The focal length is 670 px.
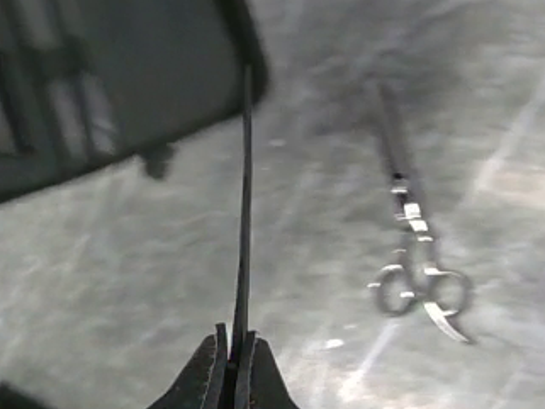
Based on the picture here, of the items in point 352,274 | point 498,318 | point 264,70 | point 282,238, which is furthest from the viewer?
point 282,238

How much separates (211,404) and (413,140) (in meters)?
0.327

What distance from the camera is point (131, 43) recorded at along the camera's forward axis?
0.323 metres

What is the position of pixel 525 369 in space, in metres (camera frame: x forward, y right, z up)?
(0.346, 0.133, -0.087)

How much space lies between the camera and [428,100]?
403mm

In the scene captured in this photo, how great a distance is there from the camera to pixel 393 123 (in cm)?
41.4

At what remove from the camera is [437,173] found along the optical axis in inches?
15.46

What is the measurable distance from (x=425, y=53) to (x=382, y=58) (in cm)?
2.9

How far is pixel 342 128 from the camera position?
436 mm

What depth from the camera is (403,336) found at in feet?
1.279

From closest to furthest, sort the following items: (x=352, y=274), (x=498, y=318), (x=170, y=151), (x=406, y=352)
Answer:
(x=498, y=318) < (x=406, y=352) < (x=352, y=274) < (x=170, y=151)

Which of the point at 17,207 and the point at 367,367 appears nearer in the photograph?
the point at 367,367

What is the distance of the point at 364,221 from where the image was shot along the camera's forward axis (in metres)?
0.416

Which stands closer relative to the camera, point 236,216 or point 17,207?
point 236,216

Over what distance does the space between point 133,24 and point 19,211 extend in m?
0.382

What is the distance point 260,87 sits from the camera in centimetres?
32.3

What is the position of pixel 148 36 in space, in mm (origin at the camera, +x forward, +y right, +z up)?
(320, -58, 78)

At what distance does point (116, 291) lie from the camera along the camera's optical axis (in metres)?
0.545

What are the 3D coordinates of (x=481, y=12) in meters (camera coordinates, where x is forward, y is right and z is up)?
(0.391, 0.118, 0.108)

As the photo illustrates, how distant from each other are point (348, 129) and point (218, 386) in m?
0.339

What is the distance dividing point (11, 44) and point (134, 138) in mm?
77

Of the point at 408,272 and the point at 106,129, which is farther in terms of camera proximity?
the point at 408,272

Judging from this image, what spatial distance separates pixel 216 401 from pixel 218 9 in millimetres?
242
